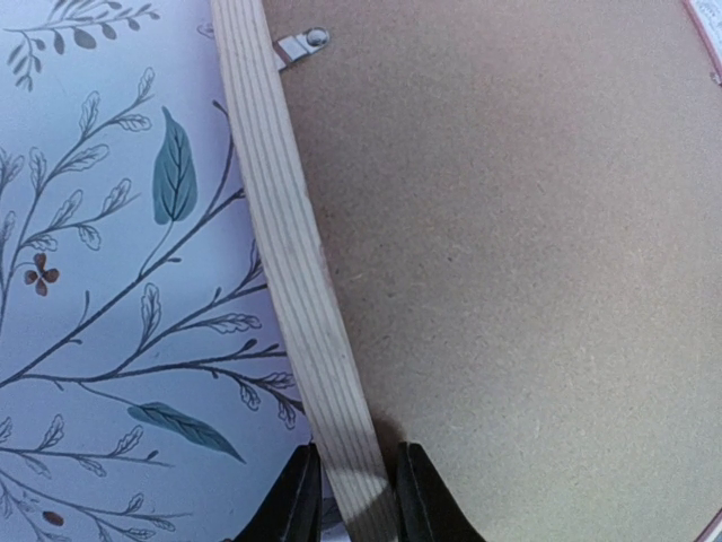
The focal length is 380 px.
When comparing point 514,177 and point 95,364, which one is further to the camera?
point 514,177

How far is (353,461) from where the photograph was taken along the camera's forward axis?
0.087m

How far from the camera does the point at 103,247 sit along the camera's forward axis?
0.091 meters

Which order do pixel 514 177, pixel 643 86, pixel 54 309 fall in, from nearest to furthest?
pixel 54 309 → pixel 514 177 → pixel 643 86

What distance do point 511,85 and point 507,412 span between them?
0.106 metres

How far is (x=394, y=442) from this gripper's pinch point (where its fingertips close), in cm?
1.2

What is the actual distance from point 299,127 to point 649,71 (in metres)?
0.172

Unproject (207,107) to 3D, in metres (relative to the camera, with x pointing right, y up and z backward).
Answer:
(-0.044, 0.046, -0.101)

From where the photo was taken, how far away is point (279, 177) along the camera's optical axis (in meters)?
0.088

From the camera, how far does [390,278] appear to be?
0.102 metres

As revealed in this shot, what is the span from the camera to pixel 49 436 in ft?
0.268

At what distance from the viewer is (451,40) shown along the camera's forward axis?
0.111 m

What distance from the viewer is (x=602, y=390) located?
0.112 meters

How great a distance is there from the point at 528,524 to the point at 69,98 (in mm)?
209

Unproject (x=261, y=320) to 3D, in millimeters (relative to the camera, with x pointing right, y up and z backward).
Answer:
(-26, -15, -101)

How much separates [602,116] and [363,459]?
0.146 meters

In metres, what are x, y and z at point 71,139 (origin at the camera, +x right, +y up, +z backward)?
(-0.087, 0.038, -0.090)

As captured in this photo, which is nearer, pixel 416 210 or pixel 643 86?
pixel 416 210

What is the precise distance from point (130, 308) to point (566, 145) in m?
0.147

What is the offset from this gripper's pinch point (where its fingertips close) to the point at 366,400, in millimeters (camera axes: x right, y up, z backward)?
(2, 16, -5)

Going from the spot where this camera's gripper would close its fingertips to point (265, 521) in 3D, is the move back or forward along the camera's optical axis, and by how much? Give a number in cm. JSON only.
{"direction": "back", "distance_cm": 3.5}

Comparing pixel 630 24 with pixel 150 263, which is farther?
pixel 630 24

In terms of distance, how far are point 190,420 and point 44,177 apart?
84mm

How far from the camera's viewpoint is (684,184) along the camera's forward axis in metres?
0.133

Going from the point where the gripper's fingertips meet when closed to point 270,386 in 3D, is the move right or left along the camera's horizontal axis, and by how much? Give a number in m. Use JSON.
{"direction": "left", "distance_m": 0.024}

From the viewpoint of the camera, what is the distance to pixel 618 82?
127mm

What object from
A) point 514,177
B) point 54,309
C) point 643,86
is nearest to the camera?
point 54,309
